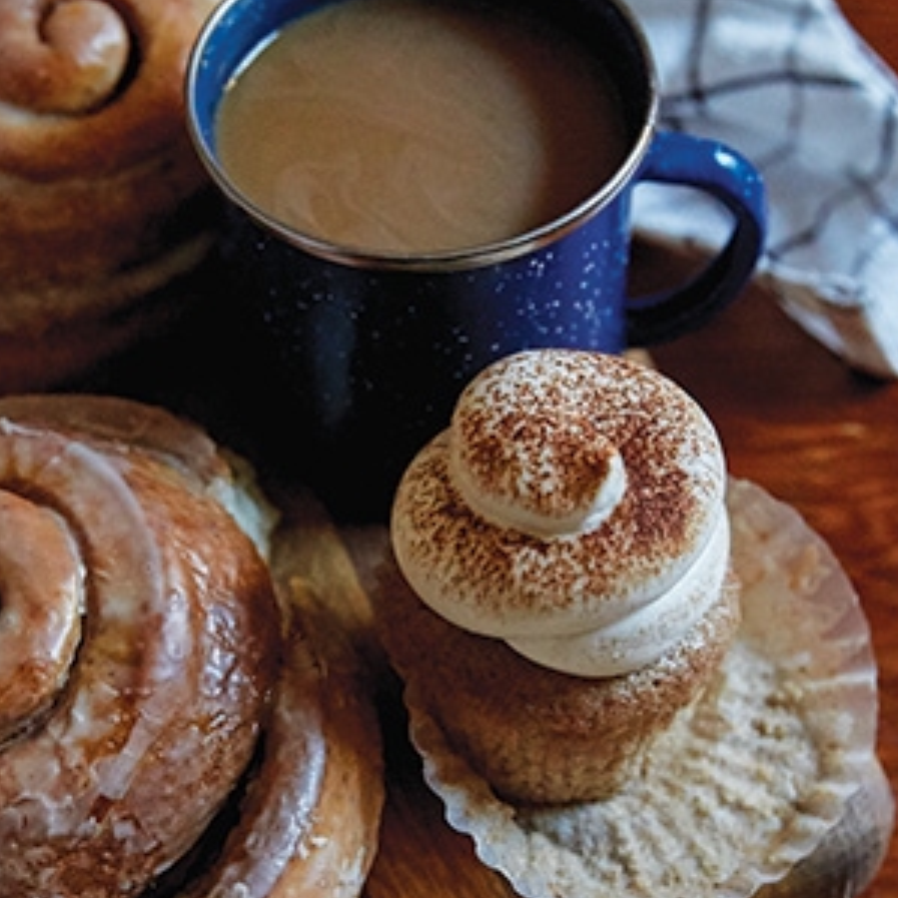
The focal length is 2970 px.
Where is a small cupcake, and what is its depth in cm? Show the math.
Pixel: (566, 569)
Edge pixels: (536, 803), (590, 358)
Apparent size = √((590 − 536)² + (803 − 358)²) = 448 px
True size ≈ 7.5 cm
Distance = focal length × true size / apparent size = 2970 × 7.5 / 448 = 49.7 cm
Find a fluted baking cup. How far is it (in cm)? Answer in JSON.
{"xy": [710, 758], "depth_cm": 54.0}
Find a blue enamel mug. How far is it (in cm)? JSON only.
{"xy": [464, 298], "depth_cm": 52.1}
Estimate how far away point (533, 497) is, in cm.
48.8
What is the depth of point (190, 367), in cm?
59.0
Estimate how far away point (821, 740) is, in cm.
54.0
